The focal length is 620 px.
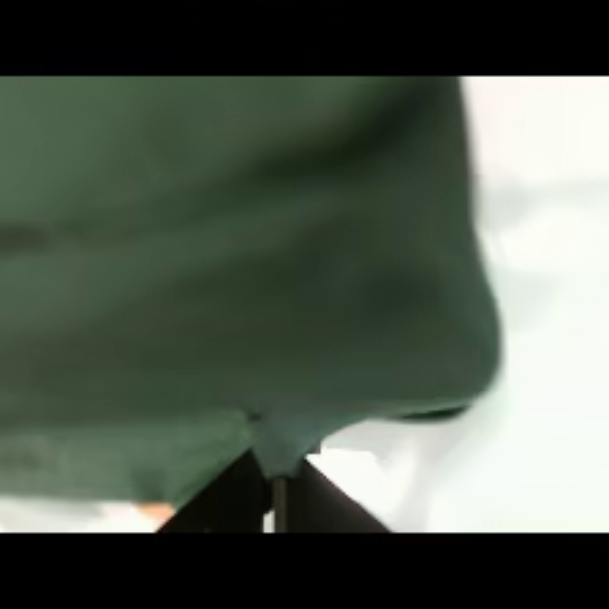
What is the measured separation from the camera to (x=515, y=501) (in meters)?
0.229

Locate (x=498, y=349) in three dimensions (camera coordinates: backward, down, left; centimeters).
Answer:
(-21.0, 0.4, -7.9)

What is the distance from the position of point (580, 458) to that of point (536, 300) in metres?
0.057

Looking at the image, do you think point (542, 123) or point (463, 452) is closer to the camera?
point (542, 123)

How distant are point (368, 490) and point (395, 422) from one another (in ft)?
0.129

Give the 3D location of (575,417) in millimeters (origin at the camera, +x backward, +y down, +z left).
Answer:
(-204, 26, -101)

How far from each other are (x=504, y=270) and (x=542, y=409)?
0.050 meters

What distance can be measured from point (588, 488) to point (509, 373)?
0.046 meters

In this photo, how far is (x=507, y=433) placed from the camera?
0.723ft

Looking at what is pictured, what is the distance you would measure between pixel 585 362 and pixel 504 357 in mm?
24

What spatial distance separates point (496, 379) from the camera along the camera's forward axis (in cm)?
21.5

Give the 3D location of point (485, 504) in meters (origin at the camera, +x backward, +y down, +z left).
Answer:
(-0.237, 0.063, -0.084)

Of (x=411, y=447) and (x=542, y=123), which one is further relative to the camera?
(x=411, y=447)

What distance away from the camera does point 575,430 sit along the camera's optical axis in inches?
8.09

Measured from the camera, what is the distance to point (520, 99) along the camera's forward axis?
0.576 ft

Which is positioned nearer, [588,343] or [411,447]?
[588,343]

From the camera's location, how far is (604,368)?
19.3 cm

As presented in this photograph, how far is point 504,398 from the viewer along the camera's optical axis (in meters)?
0.215

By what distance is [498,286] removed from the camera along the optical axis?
201 millimetres

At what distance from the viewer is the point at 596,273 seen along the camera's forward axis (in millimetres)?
184

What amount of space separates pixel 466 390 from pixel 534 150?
0.277 ft
